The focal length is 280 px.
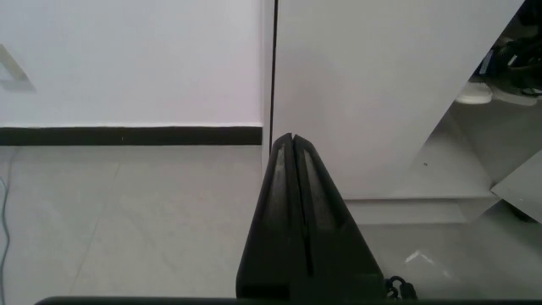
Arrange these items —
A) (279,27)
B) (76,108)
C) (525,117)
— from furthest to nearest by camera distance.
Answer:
(76,108)
(525,117)
(279,27)

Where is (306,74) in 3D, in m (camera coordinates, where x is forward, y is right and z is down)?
(0.363, 0.051, -0.105)

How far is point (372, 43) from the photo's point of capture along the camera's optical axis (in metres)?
0.334

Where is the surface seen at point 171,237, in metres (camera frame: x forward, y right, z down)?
(0.696, -0.245, 0.210)

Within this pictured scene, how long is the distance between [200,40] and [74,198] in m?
0.547

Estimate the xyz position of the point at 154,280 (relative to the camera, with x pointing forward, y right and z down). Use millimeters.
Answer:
(638, -265, 293)

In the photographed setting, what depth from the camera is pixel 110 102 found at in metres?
0.733

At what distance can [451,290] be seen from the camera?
2.174 ft

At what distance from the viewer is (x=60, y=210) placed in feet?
2.380

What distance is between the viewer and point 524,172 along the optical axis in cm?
57.3

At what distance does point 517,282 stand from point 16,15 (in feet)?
4.305

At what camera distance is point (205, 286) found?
2.077ft

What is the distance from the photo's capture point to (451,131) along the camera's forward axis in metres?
0.743

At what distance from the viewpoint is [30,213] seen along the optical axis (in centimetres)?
72.0

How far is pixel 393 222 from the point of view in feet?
2.464

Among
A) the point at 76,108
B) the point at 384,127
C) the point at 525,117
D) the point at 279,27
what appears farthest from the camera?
the point at 76,108

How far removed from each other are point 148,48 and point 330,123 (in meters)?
0.463

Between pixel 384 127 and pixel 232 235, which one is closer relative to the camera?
pixel 384 127

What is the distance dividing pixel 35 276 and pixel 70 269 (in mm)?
75

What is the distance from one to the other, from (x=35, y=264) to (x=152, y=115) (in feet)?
1.486

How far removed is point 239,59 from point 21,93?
572mm

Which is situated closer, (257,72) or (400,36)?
(400,36)

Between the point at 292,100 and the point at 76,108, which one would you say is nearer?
the point at 292,100
